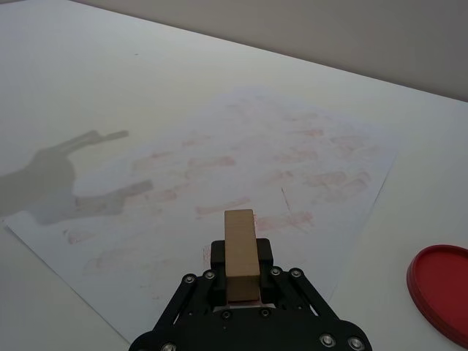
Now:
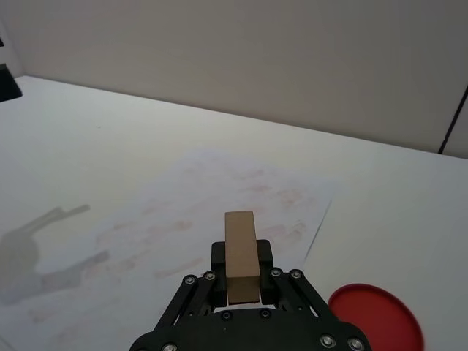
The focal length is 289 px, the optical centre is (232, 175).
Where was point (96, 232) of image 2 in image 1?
[134, 160]
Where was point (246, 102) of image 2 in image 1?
[299, 40]
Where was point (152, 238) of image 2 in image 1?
[194, 171]
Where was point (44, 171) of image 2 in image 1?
[78, 95]
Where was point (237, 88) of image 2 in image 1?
[292, 22]
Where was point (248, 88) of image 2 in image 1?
[306, 22]
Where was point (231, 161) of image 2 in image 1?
[281, 102]
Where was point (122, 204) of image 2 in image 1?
[161, 134]
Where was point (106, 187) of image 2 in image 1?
[144, 116]
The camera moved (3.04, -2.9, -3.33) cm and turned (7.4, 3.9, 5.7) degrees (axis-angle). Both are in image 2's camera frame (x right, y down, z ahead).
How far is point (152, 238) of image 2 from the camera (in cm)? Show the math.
Match in image 1: (194, 171)
Lens distortion: small
Without the rotation = (194, 171) rotated by (-7.4, -3.9, -5.7) degrees = (175, 213)
Disparity in y = 213 - 238 = -25 px
Pixels from centre = 213 - 175 = 38 px
Depth = (focal length * move down - pixels from centre * move ahead) / disparity = (289 * (-2.9) - 38 * (-3.33)) / (-25) = (-838.1 - (-126.54)) / (-25) = -711.56 / (-25) = 28.5 cm
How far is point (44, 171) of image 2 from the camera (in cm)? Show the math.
Match in image 1: (78, 95)
Lens distortion: small
Without the rotation = (78, 95) rotated by (-7.4, -3.9, -5.7) degrees = (50, 148)
Disparity in y = 148 - 171 = -23 px
Pixels from centre = 148 - 175 = -27 px
Depth = (focal length * move down - pixels from centre * move ahead) / disparity = (289 * (-2.9) - (-27) * (-3.33)) / (-23) = (-838.1 - 89.91) / (-23) = -928.01 / (-23) = 40.3 cm
